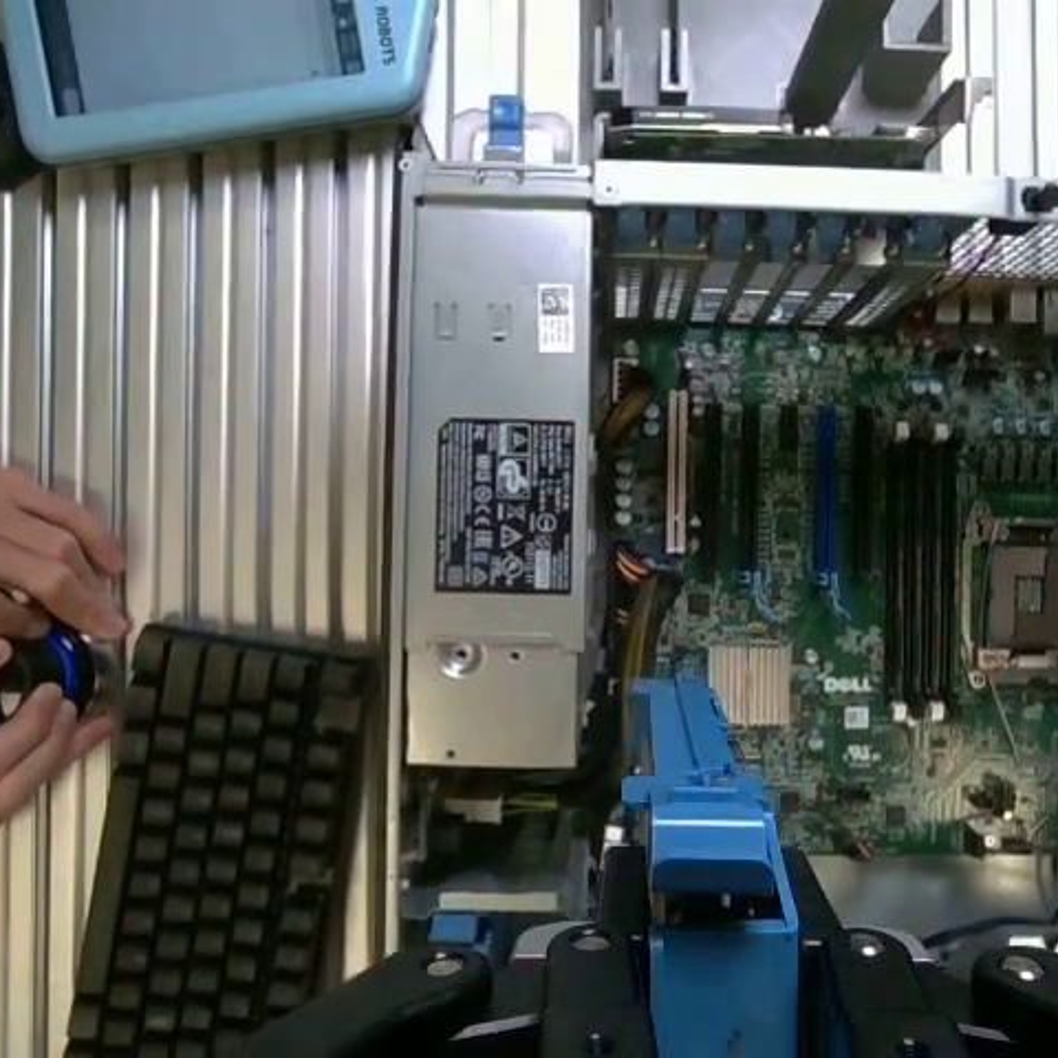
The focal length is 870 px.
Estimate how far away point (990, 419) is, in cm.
47.7
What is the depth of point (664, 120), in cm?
41.3
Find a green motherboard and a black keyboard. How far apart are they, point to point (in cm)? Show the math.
Green motherboard: at (920, 523), depth ≈ 47.4 cm
Black keyboard: at (225, 847), depth ≈ 44.9 cm
Difference across the image ≈ 40.7 cm
Depth difference = 47.4 − 44.9 = 2.5 cm
Distance = √(difference across the image² + depth difference²) = √(40.7² + 2.5²) = 40.8 cm
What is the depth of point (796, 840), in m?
0.473
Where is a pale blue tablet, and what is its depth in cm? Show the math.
Location: (117, 78)
Edges: (14, 82), (424, 82)
Size in pixels = 424 − 14 = 410 px
True size ≈ 21.6 cm
Distance = focal length × true size ÷ size in pixels = 870 × 21.6 ÷ 410 = 45.8 cm
